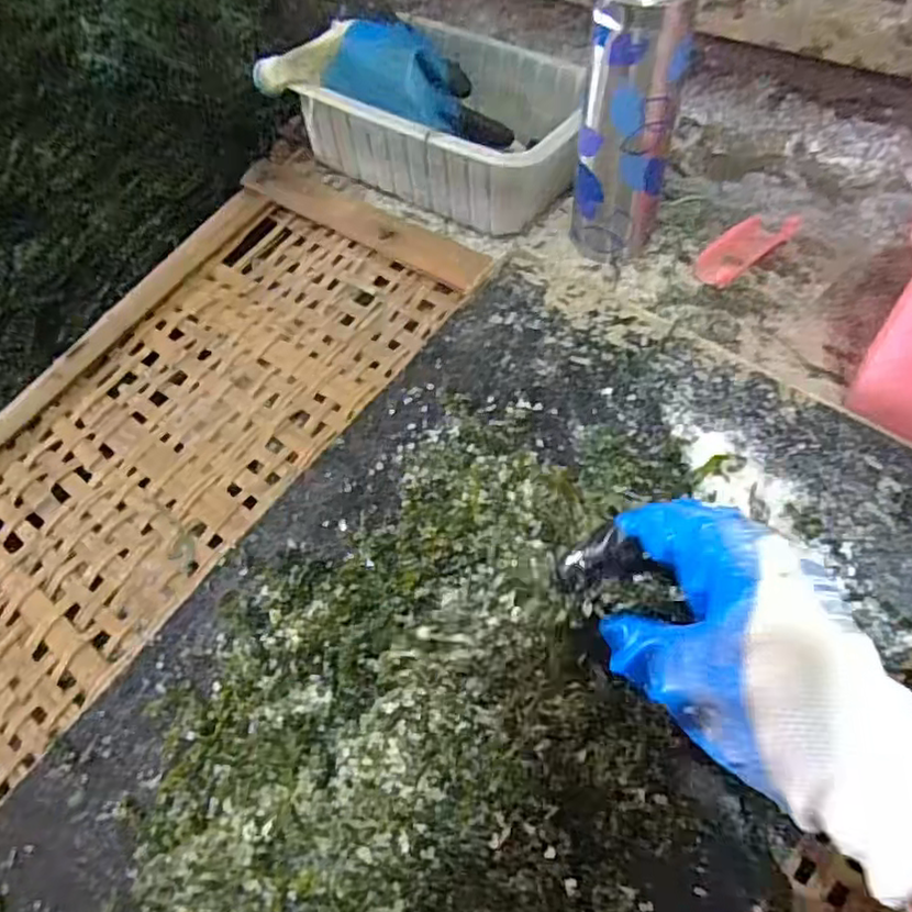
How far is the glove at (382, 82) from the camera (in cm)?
60.3
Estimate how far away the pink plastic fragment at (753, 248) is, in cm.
57.4
